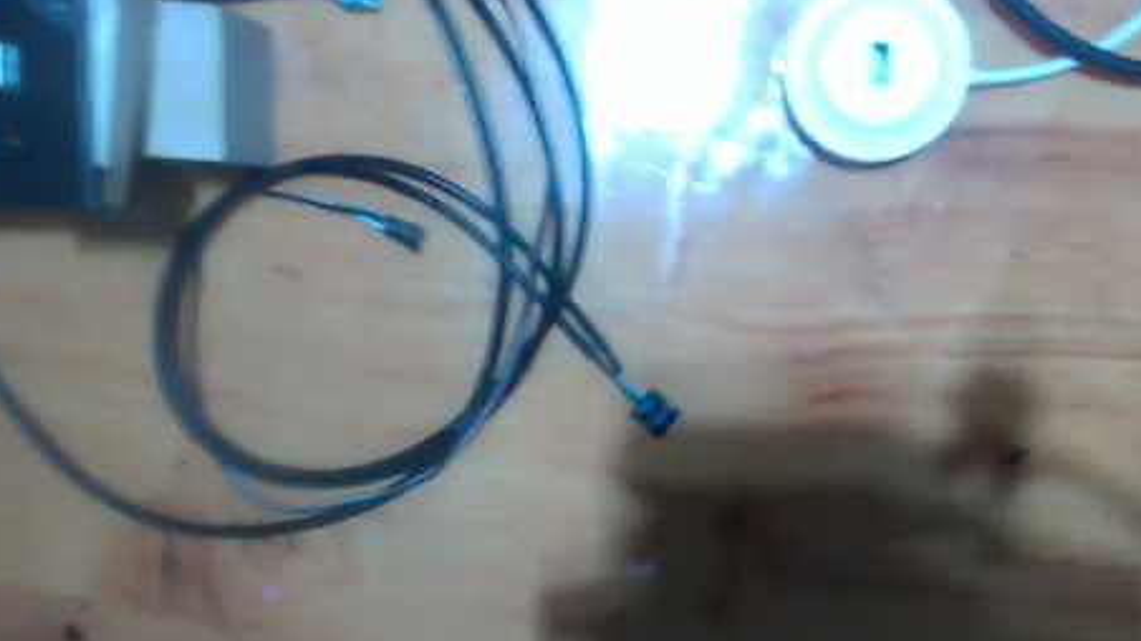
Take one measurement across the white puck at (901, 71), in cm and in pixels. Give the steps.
Actual size ~ 6.0 cm
Edge pixels: (783, 71), (970, 71)
Size in pixels = 970 - 783 = 187 px
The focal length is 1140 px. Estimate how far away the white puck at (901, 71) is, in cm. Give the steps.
Distance = focal length * actual size / size in pixels = 1140 * 6.0 / 187 = 36.6 cm
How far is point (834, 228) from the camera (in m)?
0.404
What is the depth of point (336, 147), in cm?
41.2
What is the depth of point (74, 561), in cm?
45.4
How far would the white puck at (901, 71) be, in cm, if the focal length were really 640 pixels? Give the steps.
Distance = focal length * actual size / size in pixels = 640 * 6.0 / 187 = 20.5 cm
